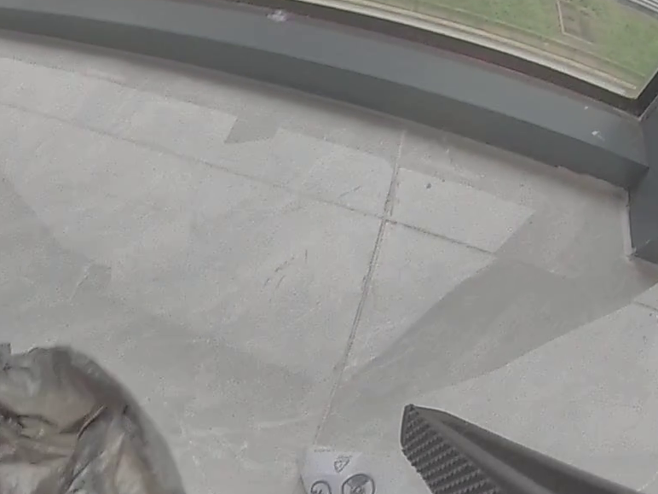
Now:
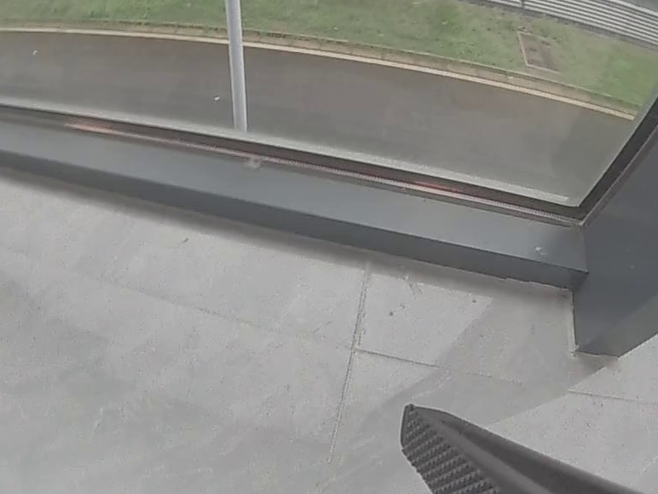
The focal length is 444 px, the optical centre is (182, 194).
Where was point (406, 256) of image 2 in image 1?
[447, 128]
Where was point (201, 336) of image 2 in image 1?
[208, 192]
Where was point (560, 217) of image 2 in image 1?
[617, 108]
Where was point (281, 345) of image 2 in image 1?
[300, 208]
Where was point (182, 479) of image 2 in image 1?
[173, 350]
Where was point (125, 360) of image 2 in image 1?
[119, 214]
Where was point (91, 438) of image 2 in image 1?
[71, 299]
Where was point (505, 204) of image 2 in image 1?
[557, 85]
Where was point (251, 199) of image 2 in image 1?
[275, 50]
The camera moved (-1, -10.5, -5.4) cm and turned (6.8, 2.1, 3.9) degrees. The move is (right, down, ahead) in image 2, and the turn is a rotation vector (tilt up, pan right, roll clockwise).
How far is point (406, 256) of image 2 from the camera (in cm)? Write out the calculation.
Match in image 1: (447, 128)
Lens distortion: too large to triangulate
Estimated depth ≈ 46.9 cm
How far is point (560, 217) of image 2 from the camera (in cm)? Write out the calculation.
Match in image 1: (617, 108)
Lens distortion: too large to triangulate
Estimated depth ≈ 42.3 cm
